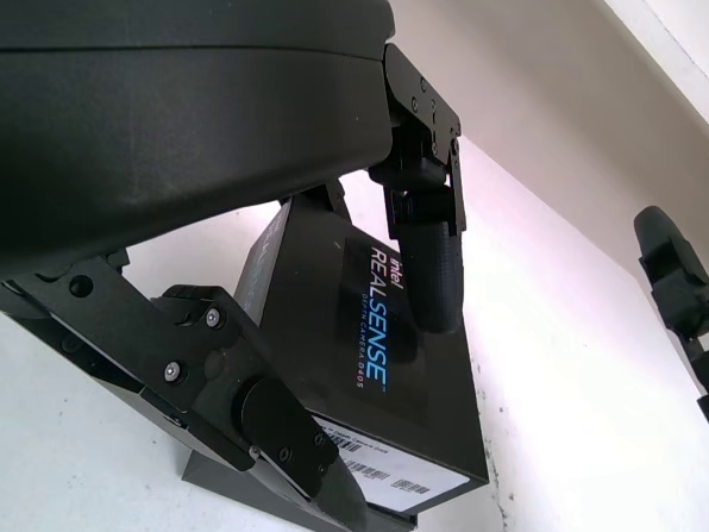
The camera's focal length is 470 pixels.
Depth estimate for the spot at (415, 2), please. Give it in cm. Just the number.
44
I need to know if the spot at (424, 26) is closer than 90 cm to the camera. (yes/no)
yes
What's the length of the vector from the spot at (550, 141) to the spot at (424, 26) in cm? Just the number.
21
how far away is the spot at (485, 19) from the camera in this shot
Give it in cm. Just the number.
46
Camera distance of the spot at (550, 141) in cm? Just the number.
55
